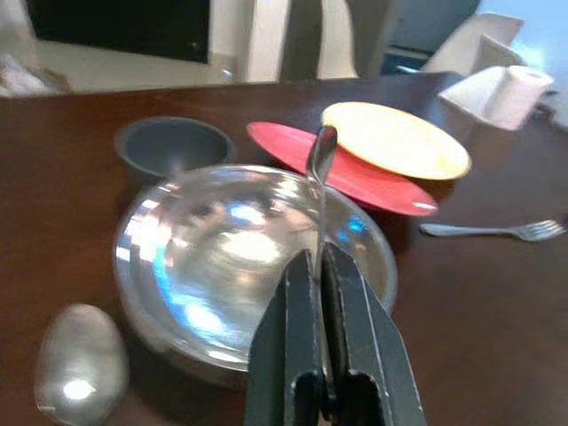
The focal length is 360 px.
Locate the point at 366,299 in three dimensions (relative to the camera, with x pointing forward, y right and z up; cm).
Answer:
(7.9, 1.7, -1.9)

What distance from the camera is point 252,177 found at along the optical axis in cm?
25.7

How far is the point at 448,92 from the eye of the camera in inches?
28.80

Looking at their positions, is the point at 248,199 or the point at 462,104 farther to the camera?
the point at 462,104

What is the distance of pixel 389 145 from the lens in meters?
0.516

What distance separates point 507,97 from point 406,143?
0.930ft

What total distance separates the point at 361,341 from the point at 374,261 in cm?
17.1

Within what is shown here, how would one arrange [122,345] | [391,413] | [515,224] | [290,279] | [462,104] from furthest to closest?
[462,104] > [515,224] > [122,345] > [290,279] > [391,413]

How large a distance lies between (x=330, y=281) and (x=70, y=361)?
0.184m

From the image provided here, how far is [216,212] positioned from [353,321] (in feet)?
0.615

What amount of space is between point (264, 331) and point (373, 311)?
0.076 ft

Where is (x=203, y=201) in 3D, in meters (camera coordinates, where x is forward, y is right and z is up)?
(0.247, -0.057, 0.007)

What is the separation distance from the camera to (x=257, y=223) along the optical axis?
253mm

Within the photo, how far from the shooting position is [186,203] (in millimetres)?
241

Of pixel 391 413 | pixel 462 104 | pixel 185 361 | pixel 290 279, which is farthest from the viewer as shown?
pixel 462 104

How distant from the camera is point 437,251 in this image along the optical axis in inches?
14.50

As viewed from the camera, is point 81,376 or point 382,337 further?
point 81,376

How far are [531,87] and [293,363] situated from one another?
0.740m

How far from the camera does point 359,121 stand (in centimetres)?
54.4

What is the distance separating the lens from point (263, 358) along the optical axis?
6.9 cm

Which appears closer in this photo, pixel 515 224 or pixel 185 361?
pixel 185 361

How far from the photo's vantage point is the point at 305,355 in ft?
0.219

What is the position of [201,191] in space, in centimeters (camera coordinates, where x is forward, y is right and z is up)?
(24.7, -5.9, 1.4)
